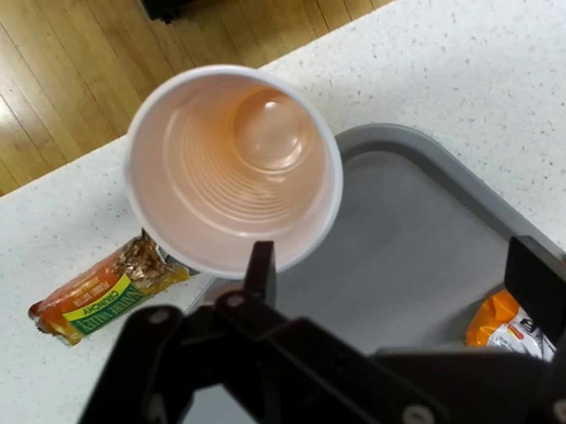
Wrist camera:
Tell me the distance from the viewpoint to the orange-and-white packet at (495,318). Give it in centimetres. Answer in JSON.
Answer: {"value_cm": 28.6}
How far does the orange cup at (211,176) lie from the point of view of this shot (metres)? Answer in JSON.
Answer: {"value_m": 0.246}
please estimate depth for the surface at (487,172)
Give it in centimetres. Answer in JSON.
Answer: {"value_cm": 28.3}
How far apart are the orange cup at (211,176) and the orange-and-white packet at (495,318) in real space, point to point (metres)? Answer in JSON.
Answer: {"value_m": 0.210}
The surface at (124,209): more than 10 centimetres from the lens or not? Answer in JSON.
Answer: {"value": true}
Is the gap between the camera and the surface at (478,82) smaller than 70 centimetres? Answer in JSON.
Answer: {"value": true}
